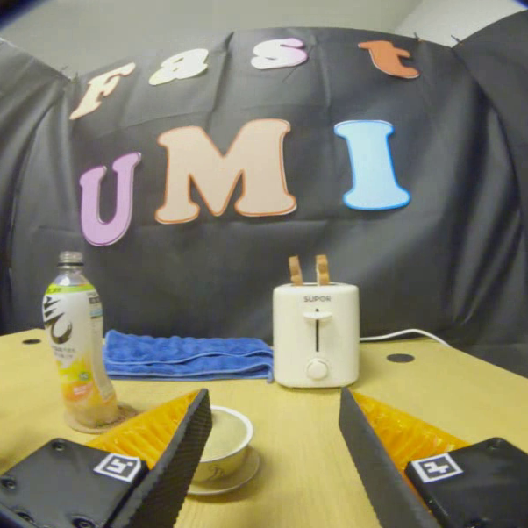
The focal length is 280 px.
Measure how far the bottle at column 69, row 307 and the white toaster at column 315, row 307 are from each other. Answer in centimetres. Tell me briefly.
Answer:
~32.8 centimetres
Depth estimate for the bottle at column 69, row 307, please. Answer in centimetres. Tell me briefly.
Answer:
The bottle at column 69, row 307 sits about 22.9 centimetres away.
Set the gripper width for the white toaster at column 315, row 307: how wide is it in centimetres? Tell me briefly.
Answer:
It measures about 13.4 centimetres.
What's the depth to the white toaster at column 315, row 307 in centimetres? Tell me briefly.
Answer:
It's 41.5 centimetres away.
